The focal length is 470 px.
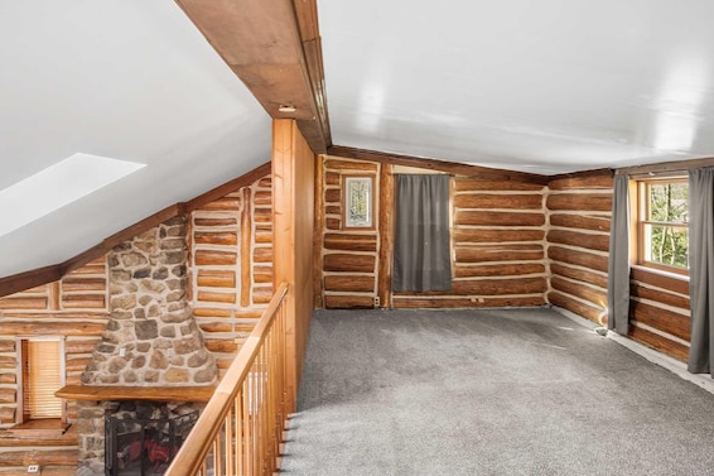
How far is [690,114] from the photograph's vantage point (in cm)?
259

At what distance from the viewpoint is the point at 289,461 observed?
2.86 metres

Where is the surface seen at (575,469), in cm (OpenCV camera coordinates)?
(130, 137, 283)

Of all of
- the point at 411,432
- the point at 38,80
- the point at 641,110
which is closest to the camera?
the point at 38,80

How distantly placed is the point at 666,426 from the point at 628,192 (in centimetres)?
274

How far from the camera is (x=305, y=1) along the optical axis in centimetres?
168

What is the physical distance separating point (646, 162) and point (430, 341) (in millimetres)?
2907

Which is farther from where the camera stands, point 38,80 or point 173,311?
point 173,311

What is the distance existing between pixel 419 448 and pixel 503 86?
2246 millimetres

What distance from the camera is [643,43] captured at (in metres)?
1.70

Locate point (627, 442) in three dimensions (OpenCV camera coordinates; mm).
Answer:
(1777, 1343, 3133)

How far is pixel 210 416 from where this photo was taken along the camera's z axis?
152 cm

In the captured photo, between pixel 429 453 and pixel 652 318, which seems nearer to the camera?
pixel 429 453

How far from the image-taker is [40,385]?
7.11 meters

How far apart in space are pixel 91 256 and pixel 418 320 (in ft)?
15.2

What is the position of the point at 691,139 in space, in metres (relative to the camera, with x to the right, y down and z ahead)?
(2.35, -0.69, 3.34)

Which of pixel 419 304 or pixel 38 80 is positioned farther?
pixel 419 304

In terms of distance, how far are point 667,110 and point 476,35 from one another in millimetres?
1381

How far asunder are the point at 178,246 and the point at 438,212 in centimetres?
383

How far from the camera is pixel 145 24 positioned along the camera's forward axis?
177 centimetres

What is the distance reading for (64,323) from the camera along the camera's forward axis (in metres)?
6.89

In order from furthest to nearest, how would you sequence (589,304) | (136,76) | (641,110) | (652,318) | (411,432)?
(589,304), (652,318), (411,432), (641,110), (136,76)

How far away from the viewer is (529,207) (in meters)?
7.18
